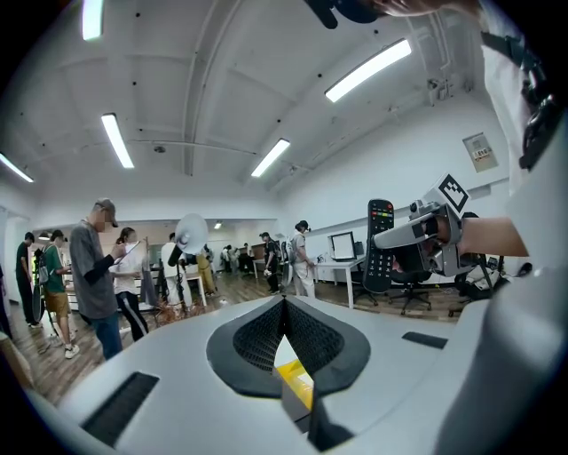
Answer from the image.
Which is nearer to the camera, would you say: point <301, 247> or the remote located at <379, 270>?
the remote located at <379, 270>
From the camera's point of view, how much farther is point <177, 146> than point <398, 306>?
about 2.3 ft
is the camera less than 20 ft away from point <347, 187>
(Y/N)
Y
Is point <264, 219> or is point <177, 195> the farther one from the camera?
point <264, 219>
What's the z-distance of point <334, 127> from the camera?
about 7.4 ft
Let me check the distance from point <177, 146> to the remote located at <379, 270>.
about 12.1 ft
